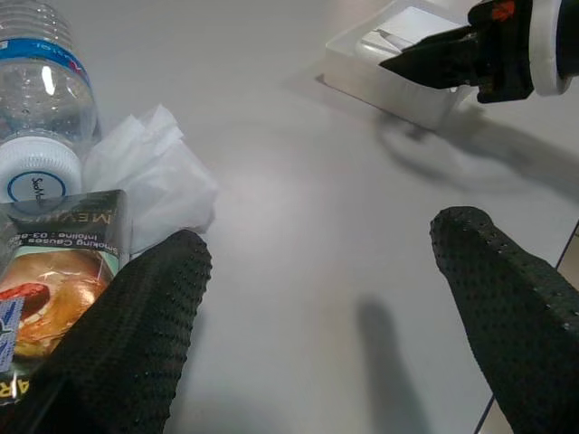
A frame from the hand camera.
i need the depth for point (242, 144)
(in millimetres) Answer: 220 millimetres
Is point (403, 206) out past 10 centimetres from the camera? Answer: Yes
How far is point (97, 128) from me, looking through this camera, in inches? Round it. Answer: 8 inches
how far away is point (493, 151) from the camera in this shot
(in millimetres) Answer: 251 millimetres
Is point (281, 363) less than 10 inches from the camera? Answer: Yes
